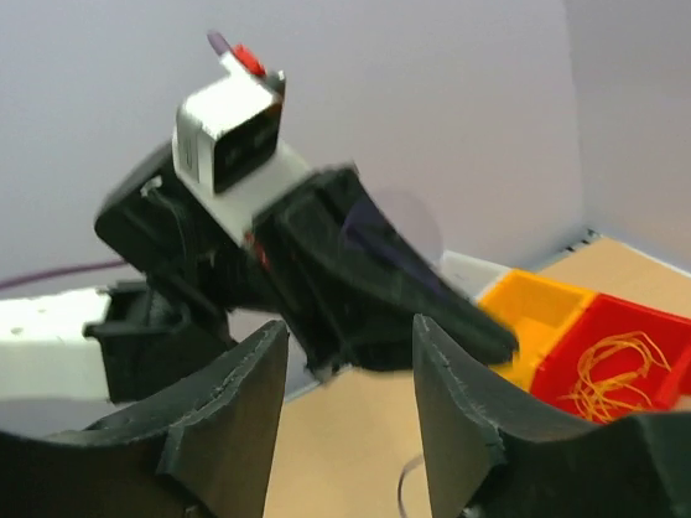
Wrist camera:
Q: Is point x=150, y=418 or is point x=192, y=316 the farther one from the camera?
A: Point x=192, y=316
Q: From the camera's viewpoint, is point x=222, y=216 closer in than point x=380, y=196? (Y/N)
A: Y
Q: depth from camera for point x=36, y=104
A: 50.9 centimetres
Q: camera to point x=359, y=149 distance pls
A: 64.5 centimetres
